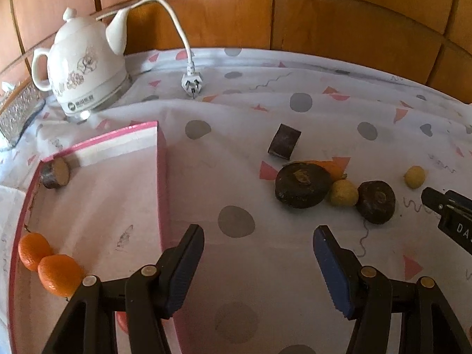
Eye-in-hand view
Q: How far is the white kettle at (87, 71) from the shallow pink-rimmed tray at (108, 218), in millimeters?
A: 238 millimeters.
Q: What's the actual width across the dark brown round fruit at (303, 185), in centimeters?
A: 4.8 centimeters.
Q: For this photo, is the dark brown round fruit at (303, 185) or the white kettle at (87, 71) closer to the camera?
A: The dark brown round fruit.
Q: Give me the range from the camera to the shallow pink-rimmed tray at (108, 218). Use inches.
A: 6.3 inches.
